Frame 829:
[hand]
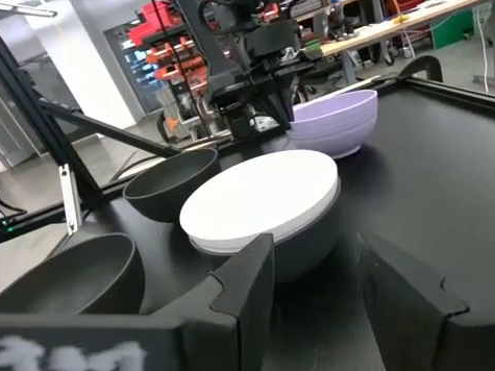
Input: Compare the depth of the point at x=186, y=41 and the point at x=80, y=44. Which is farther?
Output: point at x=80, y=44
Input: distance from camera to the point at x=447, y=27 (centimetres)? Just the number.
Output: 384
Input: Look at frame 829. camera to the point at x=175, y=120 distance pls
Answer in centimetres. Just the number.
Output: 302
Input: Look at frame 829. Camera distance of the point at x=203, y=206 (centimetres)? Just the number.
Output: 31
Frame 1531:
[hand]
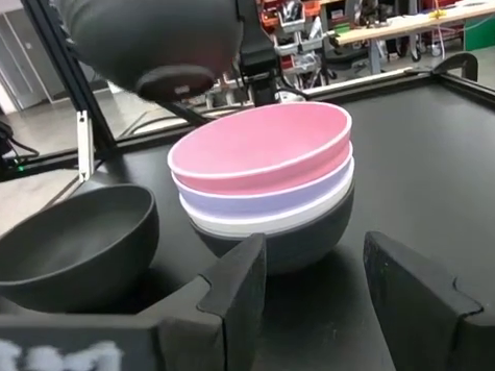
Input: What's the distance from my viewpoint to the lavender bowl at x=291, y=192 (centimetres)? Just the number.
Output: 22
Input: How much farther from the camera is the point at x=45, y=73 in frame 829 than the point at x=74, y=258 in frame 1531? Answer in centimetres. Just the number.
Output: 489
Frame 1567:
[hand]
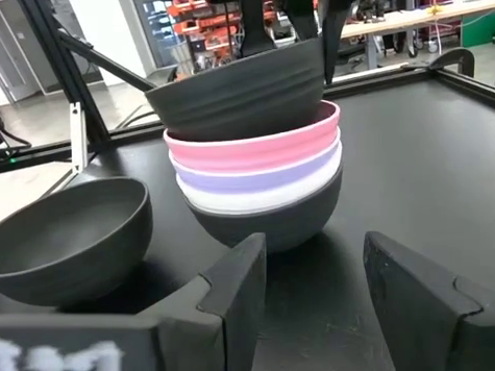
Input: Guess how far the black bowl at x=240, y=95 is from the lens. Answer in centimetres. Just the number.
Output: 23
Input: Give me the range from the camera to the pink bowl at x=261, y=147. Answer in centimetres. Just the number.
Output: 23
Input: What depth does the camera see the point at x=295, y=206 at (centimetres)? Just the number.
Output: 25
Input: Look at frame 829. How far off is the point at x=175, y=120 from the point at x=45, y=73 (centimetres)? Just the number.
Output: 339
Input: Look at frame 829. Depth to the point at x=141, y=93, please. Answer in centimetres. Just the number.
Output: 548
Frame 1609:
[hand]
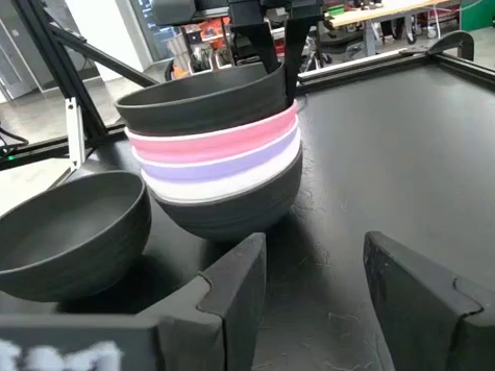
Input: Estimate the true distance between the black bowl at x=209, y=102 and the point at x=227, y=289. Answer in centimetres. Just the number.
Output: 18
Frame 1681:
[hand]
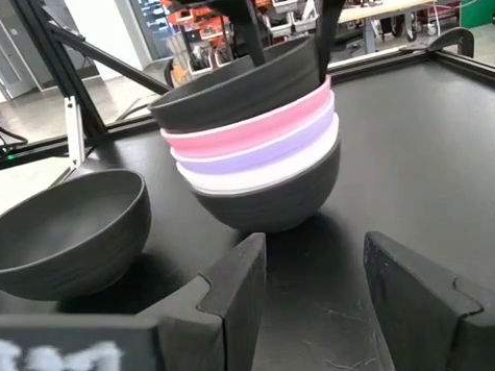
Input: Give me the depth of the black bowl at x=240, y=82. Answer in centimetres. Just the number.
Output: 22
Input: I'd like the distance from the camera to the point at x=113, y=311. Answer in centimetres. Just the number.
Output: 31
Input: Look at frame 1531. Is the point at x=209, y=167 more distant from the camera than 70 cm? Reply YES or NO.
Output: NO
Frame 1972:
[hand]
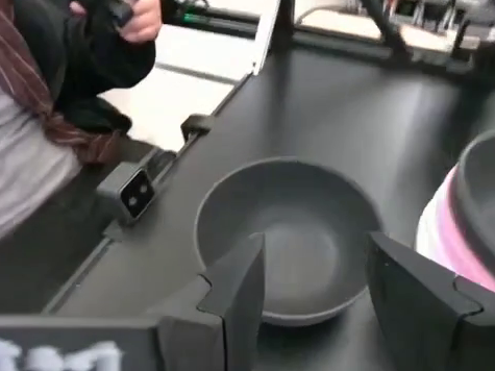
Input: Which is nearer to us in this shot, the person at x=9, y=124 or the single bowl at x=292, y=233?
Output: single bowl
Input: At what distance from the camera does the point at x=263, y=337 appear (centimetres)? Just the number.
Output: 28
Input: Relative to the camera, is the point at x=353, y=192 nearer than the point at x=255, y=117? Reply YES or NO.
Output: YES
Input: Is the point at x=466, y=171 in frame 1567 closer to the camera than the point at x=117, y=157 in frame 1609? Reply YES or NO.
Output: YES
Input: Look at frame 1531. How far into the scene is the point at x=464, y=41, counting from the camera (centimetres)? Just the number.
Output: 372
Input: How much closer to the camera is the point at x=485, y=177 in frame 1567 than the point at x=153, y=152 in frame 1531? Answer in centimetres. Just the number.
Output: 41
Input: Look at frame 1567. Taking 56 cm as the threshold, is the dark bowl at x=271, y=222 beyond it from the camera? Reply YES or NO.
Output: NO
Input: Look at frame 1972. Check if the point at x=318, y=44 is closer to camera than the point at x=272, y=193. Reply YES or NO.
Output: NO
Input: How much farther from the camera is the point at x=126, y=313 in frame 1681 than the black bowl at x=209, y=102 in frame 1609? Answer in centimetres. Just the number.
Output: 7
